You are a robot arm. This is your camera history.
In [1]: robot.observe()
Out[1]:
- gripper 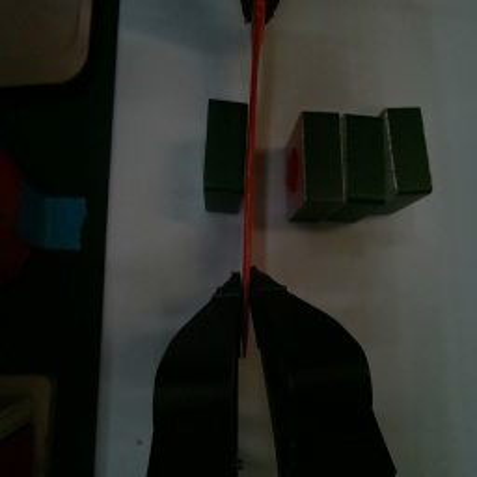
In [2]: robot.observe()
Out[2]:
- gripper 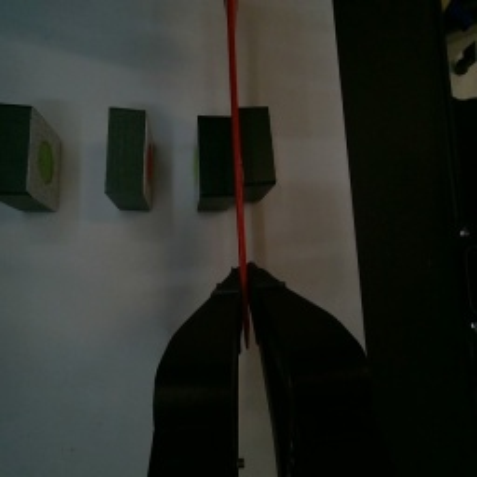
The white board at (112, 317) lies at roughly 0.17 meters from the camera.
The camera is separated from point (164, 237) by 0.18 meters.
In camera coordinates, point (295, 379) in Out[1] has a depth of 0.07 meters.
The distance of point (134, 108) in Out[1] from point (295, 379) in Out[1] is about 0.15 meters.
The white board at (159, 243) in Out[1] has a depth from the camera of 0.16 meters.
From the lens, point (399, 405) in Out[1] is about 0.16 meters away.
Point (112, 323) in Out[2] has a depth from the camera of 0.17 meters.
